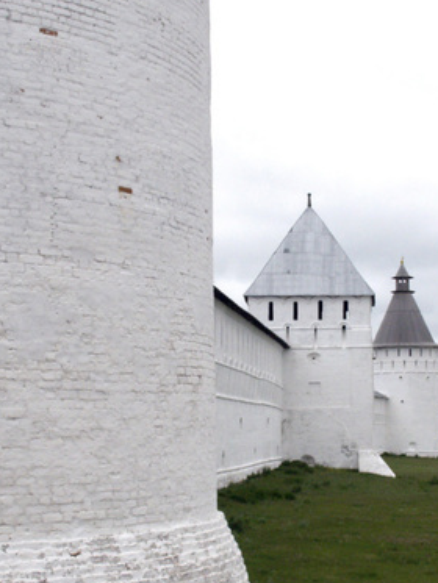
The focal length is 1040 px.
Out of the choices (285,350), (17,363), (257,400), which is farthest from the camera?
(285,350)

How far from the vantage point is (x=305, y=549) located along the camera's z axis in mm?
18745

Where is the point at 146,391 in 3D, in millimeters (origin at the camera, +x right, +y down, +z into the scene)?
(-711, 994, 10335)

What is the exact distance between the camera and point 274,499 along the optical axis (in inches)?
1080

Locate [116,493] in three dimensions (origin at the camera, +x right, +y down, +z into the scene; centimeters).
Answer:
(-96, 190, 980)

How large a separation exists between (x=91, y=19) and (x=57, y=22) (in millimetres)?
405

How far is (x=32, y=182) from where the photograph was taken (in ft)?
31.8

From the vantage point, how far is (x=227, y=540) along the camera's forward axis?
11.1 metres

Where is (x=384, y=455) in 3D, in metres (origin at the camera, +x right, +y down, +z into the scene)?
(9.09, 9.06, 56.61)

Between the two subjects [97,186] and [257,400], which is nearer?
[97,186]

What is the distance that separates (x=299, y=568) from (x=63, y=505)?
8459 mm

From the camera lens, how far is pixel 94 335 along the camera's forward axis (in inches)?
390

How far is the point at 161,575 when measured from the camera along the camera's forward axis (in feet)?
32.1

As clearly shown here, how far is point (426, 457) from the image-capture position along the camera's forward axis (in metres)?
57.4

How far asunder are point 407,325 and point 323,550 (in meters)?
42.5

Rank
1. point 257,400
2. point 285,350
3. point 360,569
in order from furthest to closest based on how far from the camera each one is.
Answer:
point 285,350
point 257,400
point 360,569

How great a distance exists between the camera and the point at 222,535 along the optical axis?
11.1m

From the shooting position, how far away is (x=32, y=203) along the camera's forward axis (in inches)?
381

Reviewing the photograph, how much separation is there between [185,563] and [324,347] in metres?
36.1

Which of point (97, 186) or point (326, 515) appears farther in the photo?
point (326, 515)

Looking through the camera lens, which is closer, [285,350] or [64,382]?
[64,382]

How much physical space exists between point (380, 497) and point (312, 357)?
1680cm

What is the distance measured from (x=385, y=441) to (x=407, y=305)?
8282 millimetres
